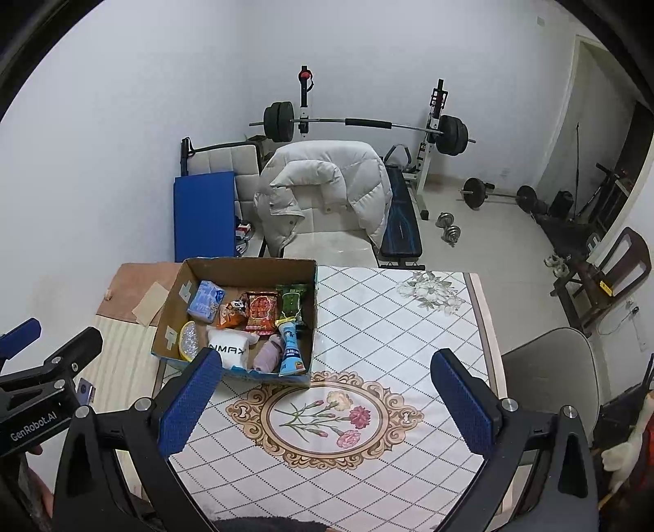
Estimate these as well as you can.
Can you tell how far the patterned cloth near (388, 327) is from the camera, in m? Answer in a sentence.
The patterned cloth near (388, 327) lies at roughly 0.488 meters from the camera.
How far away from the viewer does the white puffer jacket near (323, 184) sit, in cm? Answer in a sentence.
Along the camera's viewing axis, the white puffer jacket near (323, 184) is 99.2 centimeters out.
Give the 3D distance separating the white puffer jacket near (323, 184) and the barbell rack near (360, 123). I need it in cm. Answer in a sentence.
The actual distance between the white puffer jacket near (323, 184) and the barbell rack near (360, 123) is close to 94.2 centimeters.
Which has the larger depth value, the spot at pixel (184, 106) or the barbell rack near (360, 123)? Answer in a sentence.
Comparing the spot at pixel (184, 106) with the barbell rack near (360, 123), the object at greater depth is the barbell rack near (360, 123).
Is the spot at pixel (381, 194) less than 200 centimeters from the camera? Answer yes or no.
Yes.
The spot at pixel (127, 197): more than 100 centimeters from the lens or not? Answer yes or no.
No.
